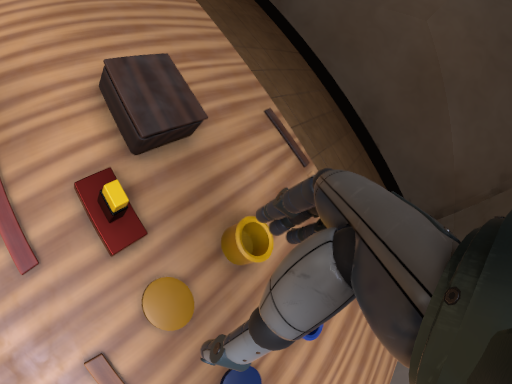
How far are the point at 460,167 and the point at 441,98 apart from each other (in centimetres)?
105.8

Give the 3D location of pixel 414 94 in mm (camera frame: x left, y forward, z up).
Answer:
(-2267, 2942, 1394)

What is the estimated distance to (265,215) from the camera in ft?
0.624

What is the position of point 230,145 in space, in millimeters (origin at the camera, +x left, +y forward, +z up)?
(52, 505, 94)

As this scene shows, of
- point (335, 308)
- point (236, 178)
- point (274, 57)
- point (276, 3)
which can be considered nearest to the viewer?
point (335, 308)

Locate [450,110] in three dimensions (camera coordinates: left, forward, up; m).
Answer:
(-2.739, 2.699, 1.148)

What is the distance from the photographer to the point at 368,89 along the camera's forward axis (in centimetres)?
332.8

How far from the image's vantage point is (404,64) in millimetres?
2843

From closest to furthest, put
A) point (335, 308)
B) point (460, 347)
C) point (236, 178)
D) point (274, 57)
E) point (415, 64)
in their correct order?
point (460, 347) → point (335, 308) → point (236, 178) → point (274, 57) → point (415, 64)

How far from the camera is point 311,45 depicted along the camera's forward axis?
138.71 inches

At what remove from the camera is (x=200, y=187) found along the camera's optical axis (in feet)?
1.385

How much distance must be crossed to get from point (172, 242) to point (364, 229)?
327mm

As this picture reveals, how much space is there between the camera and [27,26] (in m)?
0.274

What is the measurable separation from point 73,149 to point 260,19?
3.370m

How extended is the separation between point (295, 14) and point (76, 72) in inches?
165.47

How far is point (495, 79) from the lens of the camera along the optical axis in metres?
2.080

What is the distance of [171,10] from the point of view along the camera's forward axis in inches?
22.03

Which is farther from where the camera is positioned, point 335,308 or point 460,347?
point 335,308

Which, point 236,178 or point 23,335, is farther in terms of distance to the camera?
point 236,178

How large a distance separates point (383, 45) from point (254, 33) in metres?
1.918

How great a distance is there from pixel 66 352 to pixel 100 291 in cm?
9.6

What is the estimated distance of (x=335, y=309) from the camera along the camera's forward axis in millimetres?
79

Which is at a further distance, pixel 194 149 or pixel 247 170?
pixel 247 170
